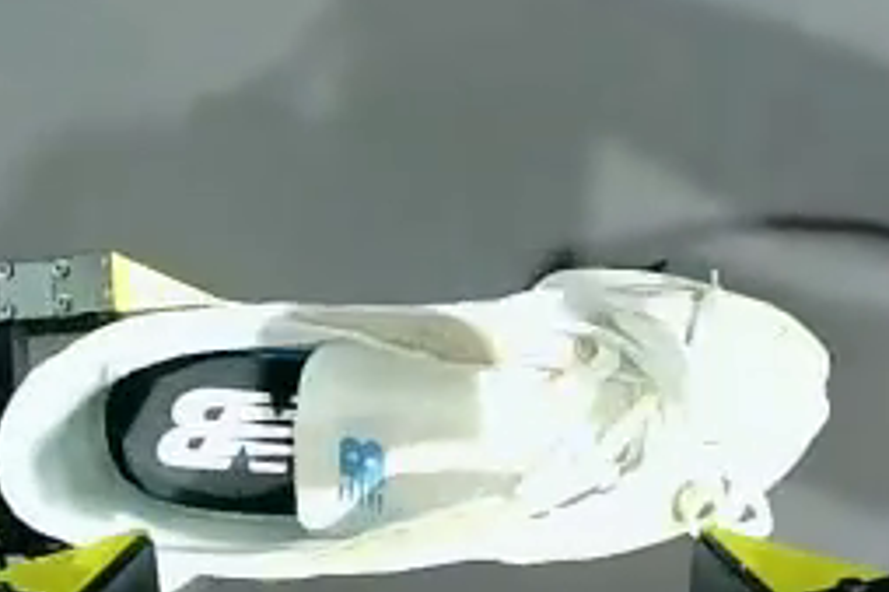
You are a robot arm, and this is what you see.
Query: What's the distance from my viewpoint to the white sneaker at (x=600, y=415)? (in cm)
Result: approx. 20.9 cm
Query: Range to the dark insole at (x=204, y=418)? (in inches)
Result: approx. 9.5 in
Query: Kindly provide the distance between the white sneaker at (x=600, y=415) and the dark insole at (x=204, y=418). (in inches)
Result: approx. 5.1 in
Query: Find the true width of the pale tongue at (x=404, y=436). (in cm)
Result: approx. 4.4 cm
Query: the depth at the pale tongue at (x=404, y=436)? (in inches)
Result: approx. 7.9 in
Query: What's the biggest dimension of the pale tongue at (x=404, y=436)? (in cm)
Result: approx. 7.2 cm
